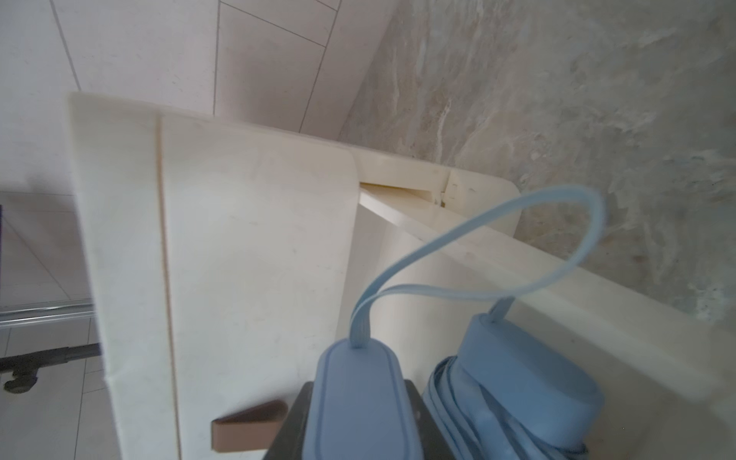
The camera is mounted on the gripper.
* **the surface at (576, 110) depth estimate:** 175 mm
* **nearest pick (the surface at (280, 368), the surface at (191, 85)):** The surface at (280, 368)
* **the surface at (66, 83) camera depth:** 279 mm
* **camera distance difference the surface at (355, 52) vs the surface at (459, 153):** 90 mm
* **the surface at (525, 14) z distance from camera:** 198 mm
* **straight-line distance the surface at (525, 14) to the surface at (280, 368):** 288 mm
